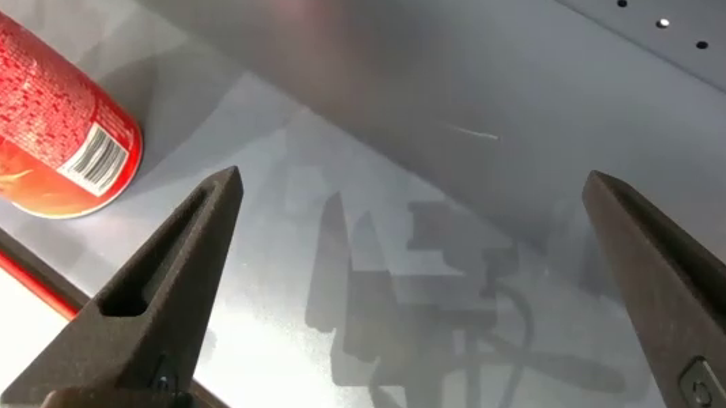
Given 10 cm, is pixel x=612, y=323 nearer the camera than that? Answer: no
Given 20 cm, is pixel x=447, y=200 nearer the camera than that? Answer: no
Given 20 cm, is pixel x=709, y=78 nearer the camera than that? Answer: no
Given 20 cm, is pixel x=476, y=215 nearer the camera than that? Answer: no
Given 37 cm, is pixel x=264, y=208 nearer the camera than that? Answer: yes
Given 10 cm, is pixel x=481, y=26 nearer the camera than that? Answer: no
